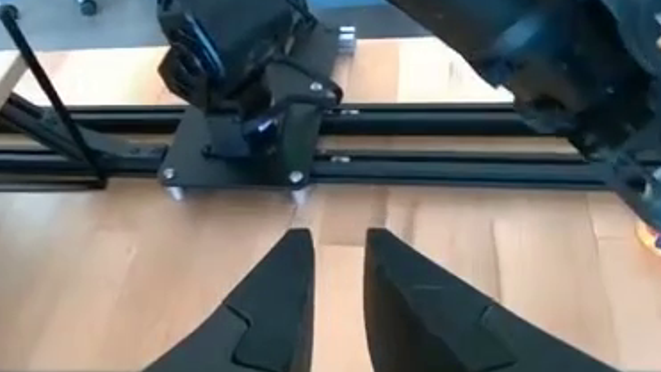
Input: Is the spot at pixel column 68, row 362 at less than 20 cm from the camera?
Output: no
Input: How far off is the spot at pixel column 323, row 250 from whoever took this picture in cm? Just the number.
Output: 42.7
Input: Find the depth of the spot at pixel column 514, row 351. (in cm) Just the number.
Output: 6.6
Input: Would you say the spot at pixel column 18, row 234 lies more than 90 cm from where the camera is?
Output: no
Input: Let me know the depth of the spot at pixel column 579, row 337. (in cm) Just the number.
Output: 36.1
